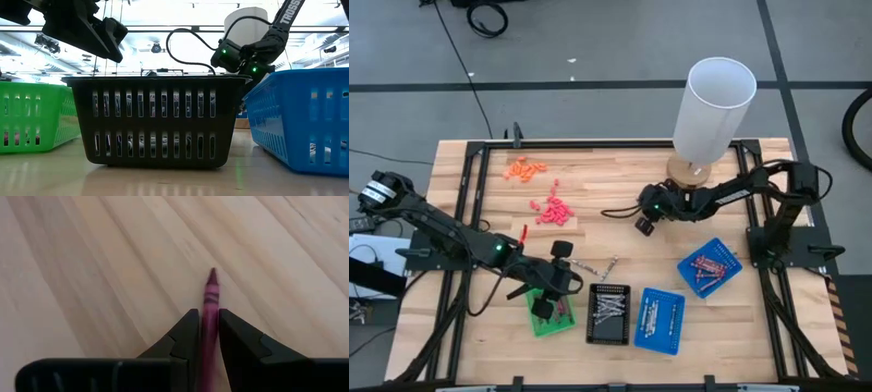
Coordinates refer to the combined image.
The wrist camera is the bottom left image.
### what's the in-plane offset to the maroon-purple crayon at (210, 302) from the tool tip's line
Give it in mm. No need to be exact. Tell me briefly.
Approximately 0 mm left and 6 mm up.

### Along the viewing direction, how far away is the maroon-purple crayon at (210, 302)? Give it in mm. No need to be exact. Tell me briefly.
It's about 110 mm away.

